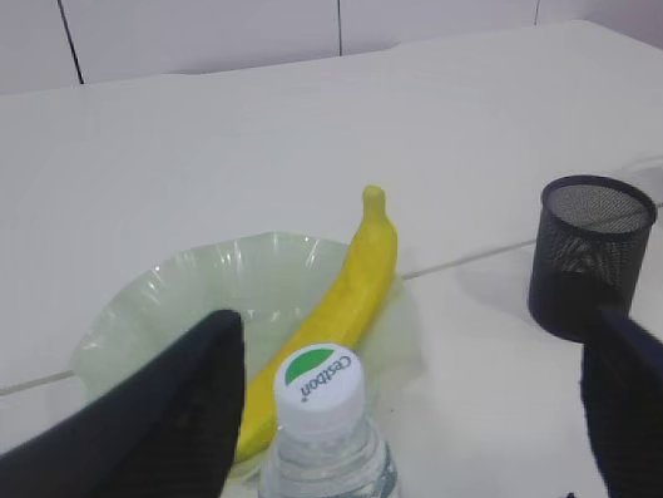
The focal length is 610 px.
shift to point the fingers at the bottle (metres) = left by 0.029; down by 0.099
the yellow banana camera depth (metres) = 0.433
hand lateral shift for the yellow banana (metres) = left by 0.039
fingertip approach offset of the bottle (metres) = 0.072
